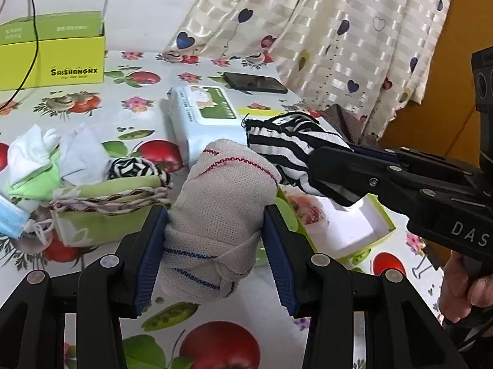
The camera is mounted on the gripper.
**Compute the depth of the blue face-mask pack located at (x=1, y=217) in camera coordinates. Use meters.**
Somewhere near 0.174 meters.

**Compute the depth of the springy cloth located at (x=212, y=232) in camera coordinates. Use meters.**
Somewhere near 0.100 meters.

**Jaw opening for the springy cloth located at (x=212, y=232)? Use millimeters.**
Just about 41 millimeters.

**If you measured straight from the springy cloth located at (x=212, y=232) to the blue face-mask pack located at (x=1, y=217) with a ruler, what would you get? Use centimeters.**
It's about 21.3 centimeters.

